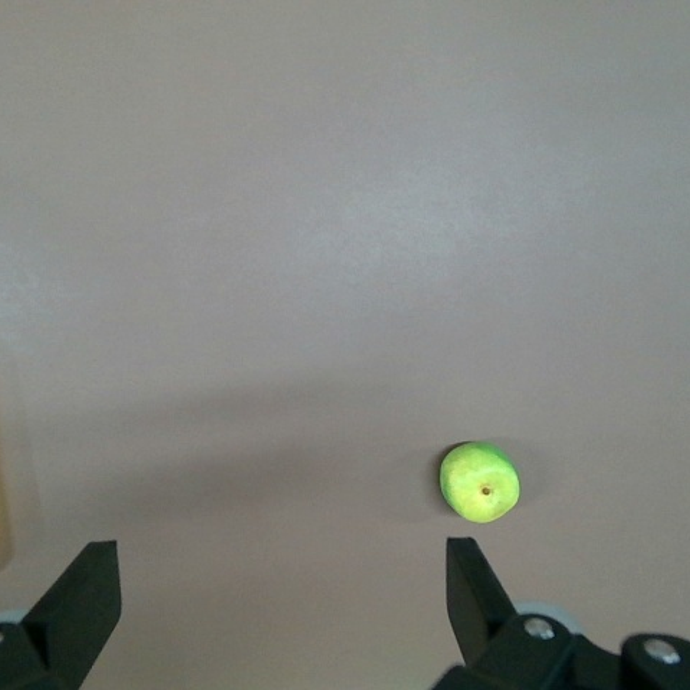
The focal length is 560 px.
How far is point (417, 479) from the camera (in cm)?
63.4
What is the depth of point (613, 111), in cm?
59.1
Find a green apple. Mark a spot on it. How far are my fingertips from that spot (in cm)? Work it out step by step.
Where the fingertips would meet: at (283, 549), depth ≈ 16.4 cm
Green apple: at (480, 485), depth ≈ 56.6 cm
Ahead = object depth - fingertip depth = 56.6 - 16.4 = 40.2 cm
Right of the fingertips ≈ 17.5 cm
Down from the fingertips ≈ 8.1 cm
Straight-line distance = √(ahead² + right² + down²) = √(40.2² + 17.5² + 8.1²) = 44.6 cm
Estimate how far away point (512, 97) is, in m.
0.593
